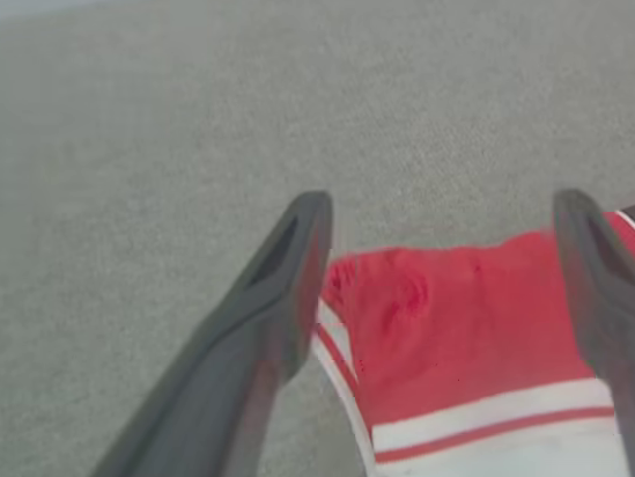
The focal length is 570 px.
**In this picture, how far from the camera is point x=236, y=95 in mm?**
It's about 328 mm away.

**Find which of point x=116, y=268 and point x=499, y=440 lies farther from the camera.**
My answer is point x=116, y=268.

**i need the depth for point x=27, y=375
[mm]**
Maybe 252 mm.

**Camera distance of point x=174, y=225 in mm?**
281 mm or so.

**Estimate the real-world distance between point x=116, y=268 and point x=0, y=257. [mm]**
Straight line: 53 mm.

